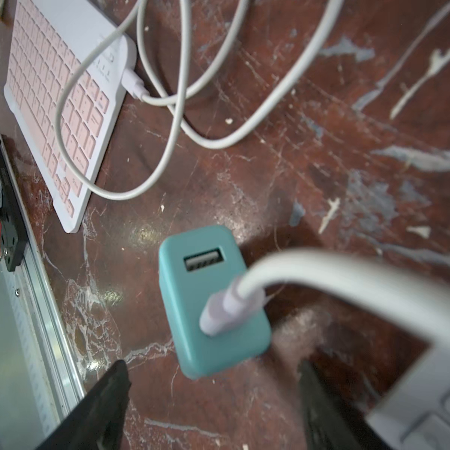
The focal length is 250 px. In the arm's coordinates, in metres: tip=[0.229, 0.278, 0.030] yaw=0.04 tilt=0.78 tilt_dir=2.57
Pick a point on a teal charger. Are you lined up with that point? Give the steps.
Teal charger: at (200, 257)
Where the gripper would land if lowered vertically: (245, 346)
Offset right in the picture ≈ 0.004 m
Offset up in the picture ≈ 0.042 m
Picture right, in the arm's axes = (cos(yaw), sin(yaw)) = (cos(0.04), sin(0.04)) = (0.999, 0.040)
Picture up, in the arm's axes = (-sin(yaw), cos(yaw)) = (-0.040, 0.999)
Move = offset right * picture right + offset up * picture up = 0.004 * (0.999, 0.040) + 0.042 * (-0.040, 0.999) = (0.002, 0.042) m
Goal = tip + move = (0.229, 0.278) + (0.002, 0.042) = (0.231, 0.320) m
Length of the move = sqrt(0.002^2 + 0.042^2) = 0.042 m
Lined up (within 0.02 m)? 0.042 >= 0.02, so no
